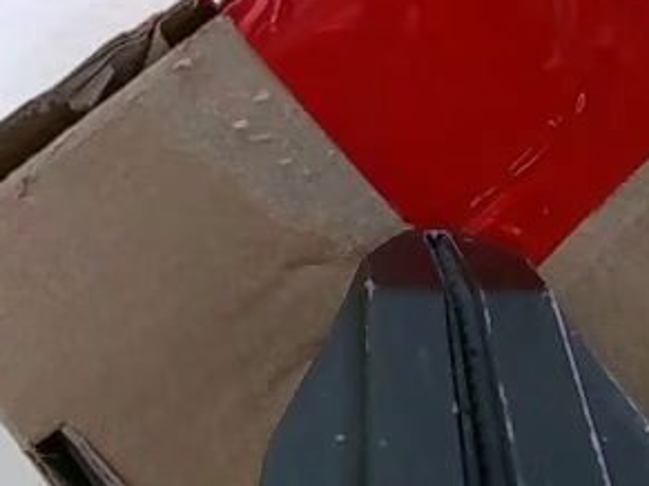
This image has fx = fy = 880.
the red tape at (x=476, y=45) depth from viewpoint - 111 mm
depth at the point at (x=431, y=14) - 112 mm
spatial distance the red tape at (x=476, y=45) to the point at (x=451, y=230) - 25 mm
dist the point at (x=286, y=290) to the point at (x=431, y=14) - 41 mm
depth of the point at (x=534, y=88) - 110 mm
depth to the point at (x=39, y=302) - 100 mm
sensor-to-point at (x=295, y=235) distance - 104 mm
